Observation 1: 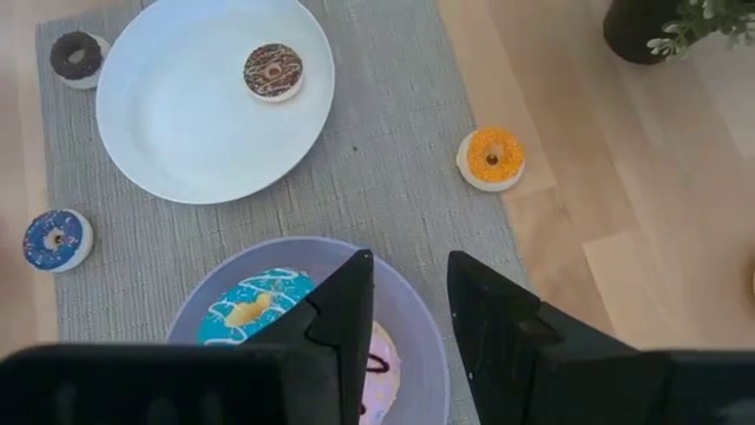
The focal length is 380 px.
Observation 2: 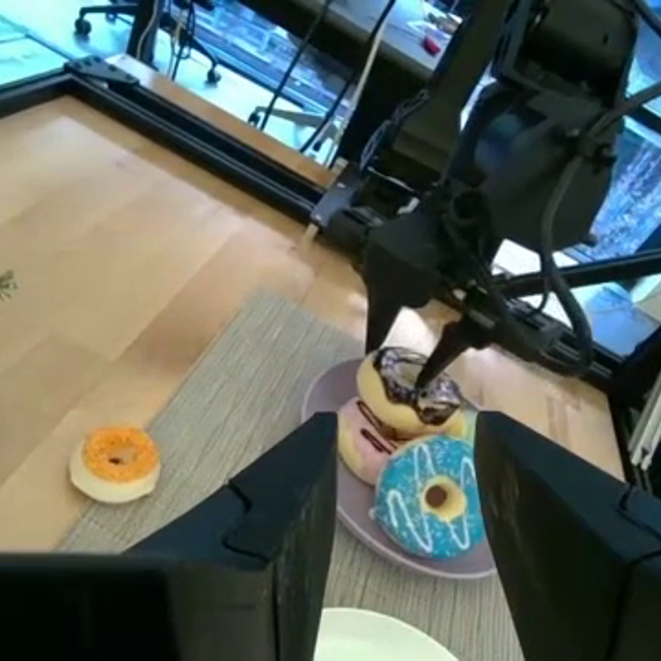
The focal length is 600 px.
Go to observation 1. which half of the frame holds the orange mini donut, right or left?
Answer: right
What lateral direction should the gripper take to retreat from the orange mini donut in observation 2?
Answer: right
